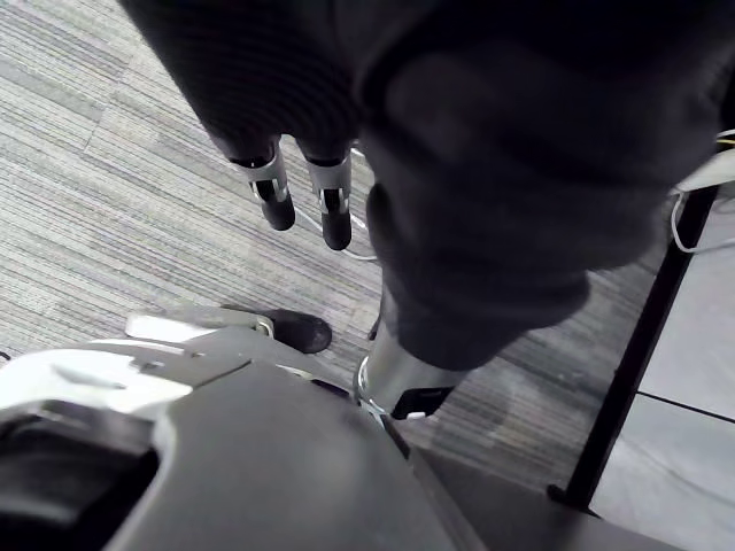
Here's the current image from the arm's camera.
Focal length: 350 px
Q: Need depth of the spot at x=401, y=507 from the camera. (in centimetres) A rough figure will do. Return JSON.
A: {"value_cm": 10}
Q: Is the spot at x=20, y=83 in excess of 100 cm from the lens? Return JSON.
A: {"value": false}
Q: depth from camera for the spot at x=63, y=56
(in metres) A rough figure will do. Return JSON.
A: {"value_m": 0.51}
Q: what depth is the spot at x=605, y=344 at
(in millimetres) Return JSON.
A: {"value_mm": 704}
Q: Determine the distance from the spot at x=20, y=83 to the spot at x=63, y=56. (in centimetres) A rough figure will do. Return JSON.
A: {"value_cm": 7}
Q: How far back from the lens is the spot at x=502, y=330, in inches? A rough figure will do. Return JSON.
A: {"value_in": 3}
